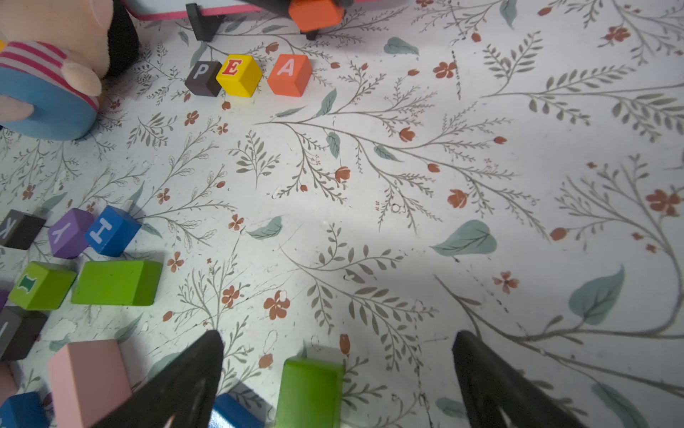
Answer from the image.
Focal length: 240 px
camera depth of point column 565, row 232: 5.1 inches
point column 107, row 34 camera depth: 10.2 inches
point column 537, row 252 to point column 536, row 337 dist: 1.6 inches
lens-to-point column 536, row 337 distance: 4.6 inches
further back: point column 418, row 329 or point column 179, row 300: point column 179, row 300
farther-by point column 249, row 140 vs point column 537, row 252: 3.2 inches
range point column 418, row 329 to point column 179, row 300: 6.5 inches
